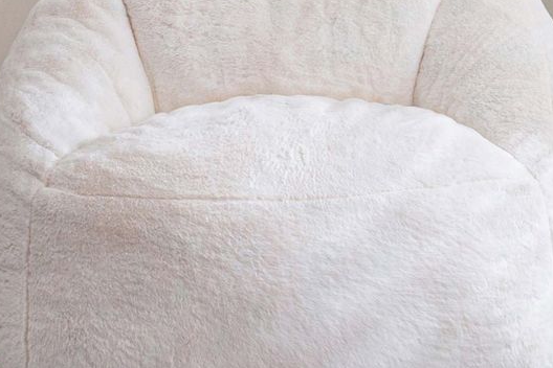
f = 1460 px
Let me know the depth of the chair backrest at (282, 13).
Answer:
232.2 centimeters
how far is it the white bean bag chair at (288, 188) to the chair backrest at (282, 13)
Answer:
49.3 centimeters
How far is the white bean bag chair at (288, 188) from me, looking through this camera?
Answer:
190.2 centimeters
